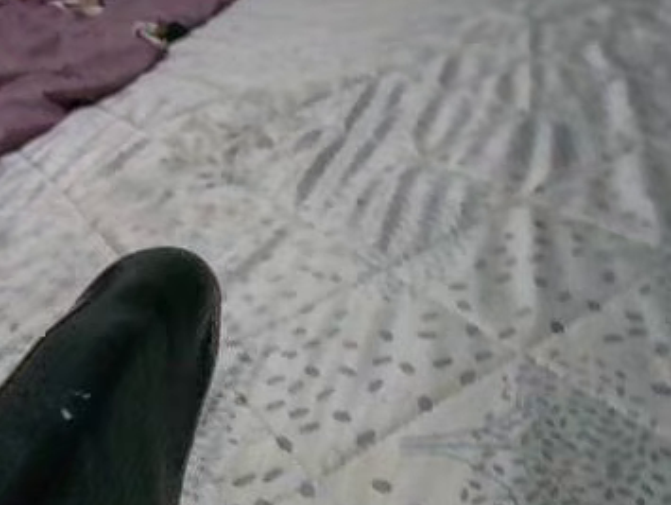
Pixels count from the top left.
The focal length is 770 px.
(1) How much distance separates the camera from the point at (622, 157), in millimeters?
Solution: 462 millimeters
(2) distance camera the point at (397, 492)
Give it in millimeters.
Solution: 270 millimeters
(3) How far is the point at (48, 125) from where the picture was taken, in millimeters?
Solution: 785 millimeters
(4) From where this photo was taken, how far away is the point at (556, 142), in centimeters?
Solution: 50.2 centimeters
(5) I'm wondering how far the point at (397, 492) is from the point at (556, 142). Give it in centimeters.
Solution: 30.7 centimeters
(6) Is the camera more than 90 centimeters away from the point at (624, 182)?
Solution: no
